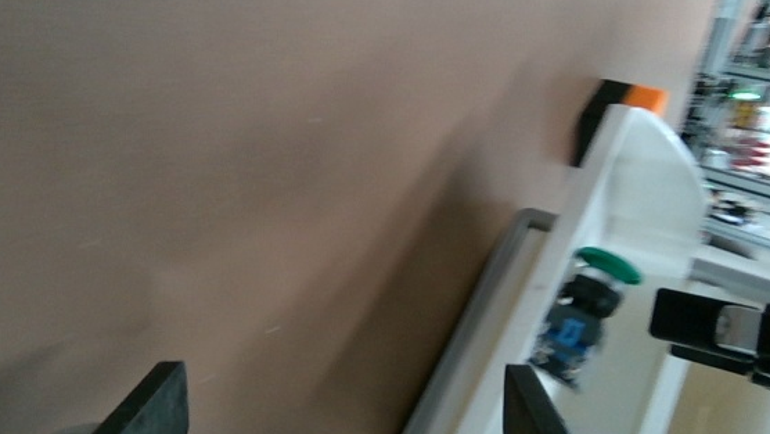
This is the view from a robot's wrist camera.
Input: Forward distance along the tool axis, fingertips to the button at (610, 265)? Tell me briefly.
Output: 14.6 cm more.
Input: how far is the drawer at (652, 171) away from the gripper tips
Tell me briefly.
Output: The drawer at (652, 171) is 26.2 cm away.
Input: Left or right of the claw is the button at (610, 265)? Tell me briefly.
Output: That's right.
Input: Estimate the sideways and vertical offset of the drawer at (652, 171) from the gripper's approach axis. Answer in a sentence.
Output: The gripper should go 18.2 cm to the right and 5.9 cm up.
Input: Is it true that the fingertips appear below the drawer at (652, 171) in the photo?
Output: Yes.
